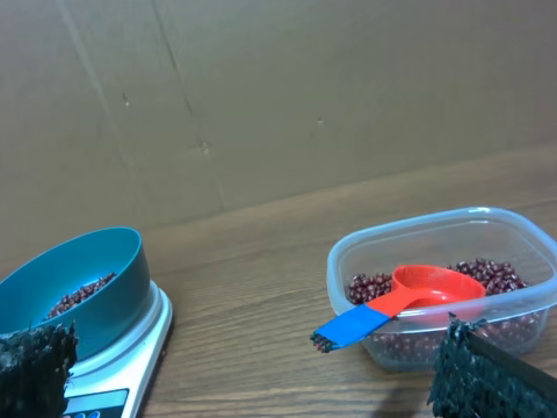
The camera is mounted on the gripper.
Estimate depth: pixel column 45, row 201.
~66.7 centimeters.
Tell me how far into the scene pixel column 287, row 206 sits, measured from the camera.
~61.0 centimeters.
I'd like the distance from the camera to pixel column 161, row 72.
~56.5 centimeters.
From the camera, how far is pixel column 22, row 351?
~7.3 centimeters.
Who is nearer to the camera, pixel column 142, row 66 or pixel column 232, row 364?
Pixel column 232, row 364.
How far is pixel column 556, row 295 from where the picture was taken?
~23.7 centimeters.
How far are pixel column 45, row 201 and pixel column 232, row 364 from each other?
~52.7 centimeters.
